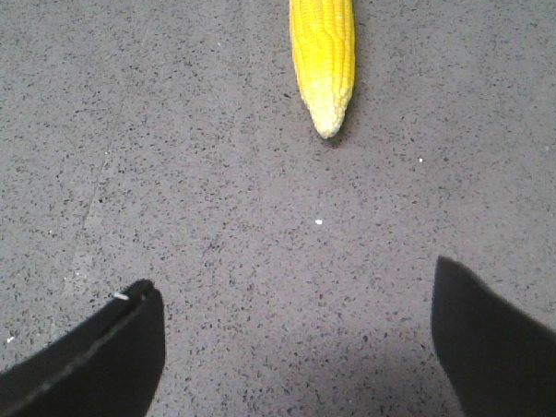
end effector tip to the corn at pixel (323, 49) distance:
240 mm
